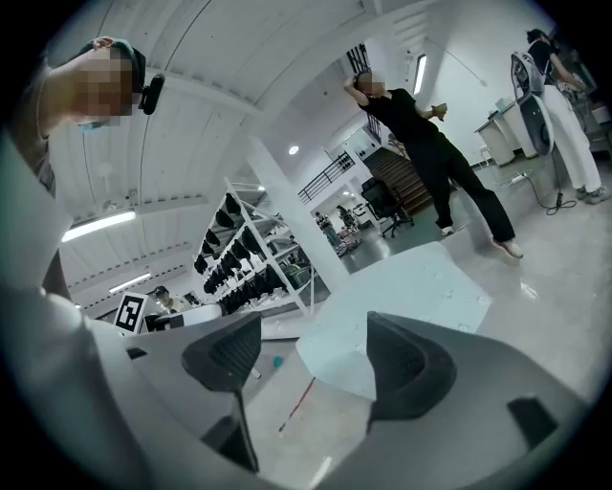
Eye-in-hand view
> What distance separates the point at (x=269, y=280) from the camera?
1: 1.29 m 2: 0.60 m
1
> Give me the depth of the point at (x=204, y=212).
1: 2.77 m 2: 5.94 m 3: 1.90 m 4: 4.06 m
1
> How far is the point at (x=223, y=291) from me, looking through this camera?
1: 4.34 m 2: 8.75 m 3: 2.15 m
3
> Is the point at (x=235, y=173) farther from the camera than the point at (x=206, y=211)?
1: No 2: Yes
1
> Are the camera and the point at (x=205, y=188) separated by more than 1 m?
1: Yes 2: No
1
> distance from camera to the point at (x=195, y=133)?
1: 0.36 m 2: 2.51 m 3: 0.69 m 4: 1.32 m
4
